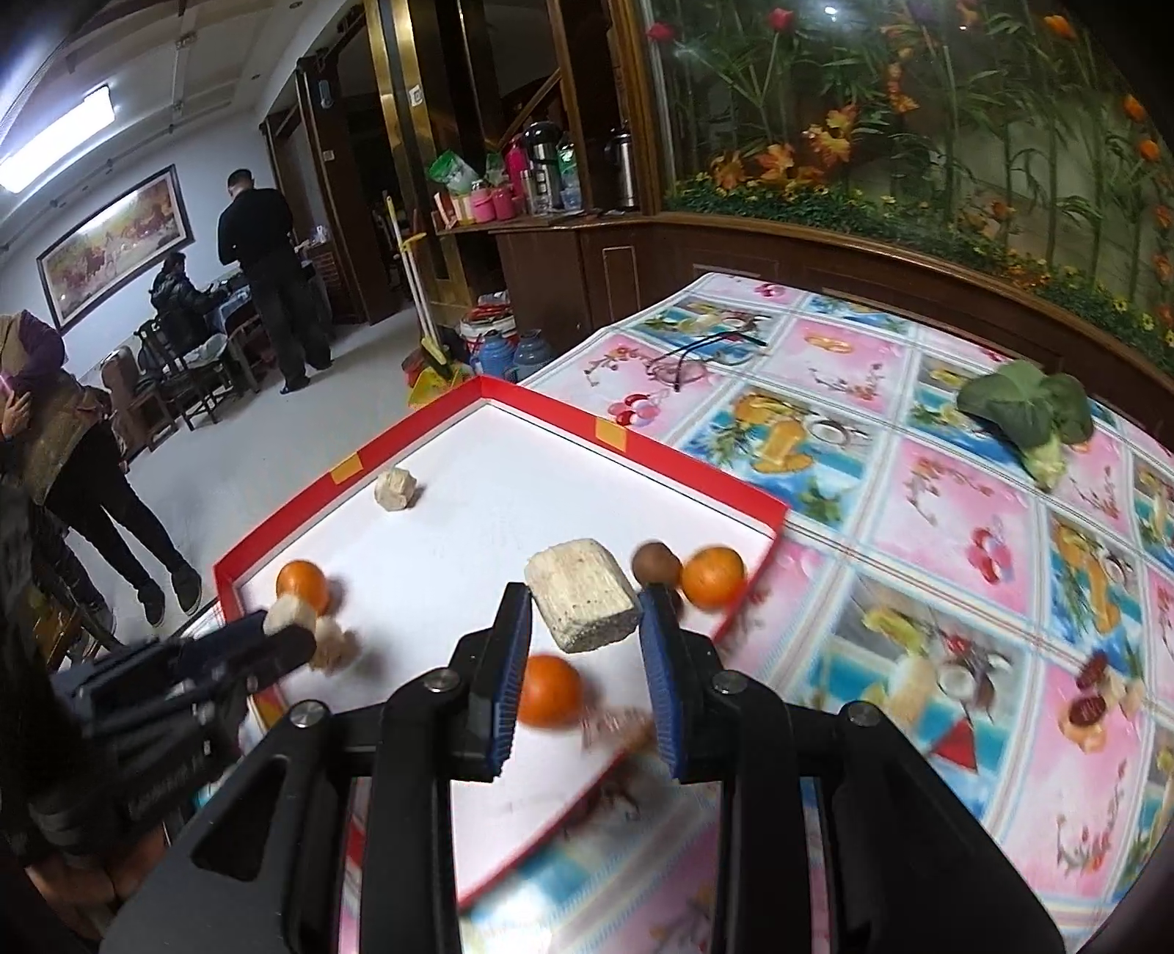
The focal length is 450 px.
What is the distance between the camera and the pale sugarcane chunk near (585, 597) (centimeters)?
roughly 11 cm
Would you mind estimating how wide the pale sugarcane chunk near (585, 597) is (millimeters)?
roughly 24 mm
